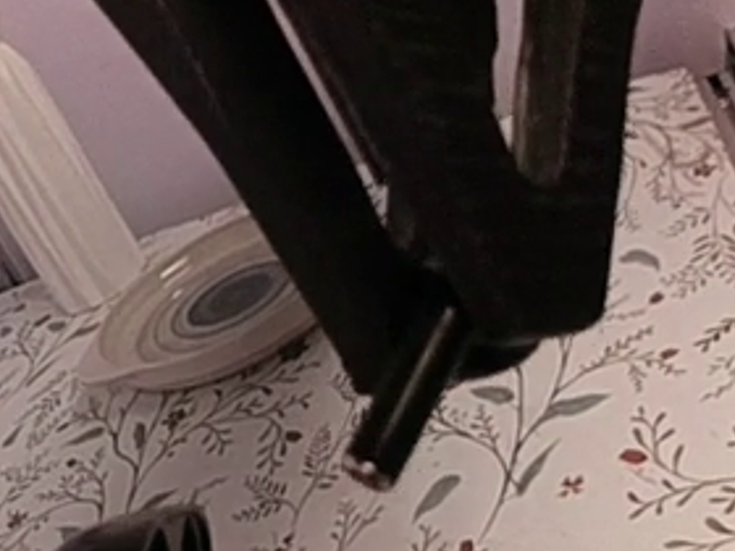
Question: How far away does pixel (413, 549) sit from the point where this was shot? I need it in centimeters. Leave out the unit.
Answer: 32.0

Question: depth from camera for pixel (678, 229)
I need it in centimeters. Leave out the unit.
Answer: 43.8

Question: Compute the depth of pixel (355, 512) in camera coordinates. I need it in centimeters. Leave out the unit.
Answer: 35.2

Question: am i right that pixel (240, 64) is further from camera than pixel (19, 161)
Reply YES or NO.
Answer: NO

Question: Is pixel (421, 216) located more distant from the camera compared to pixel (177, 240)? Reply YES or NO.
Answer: NO

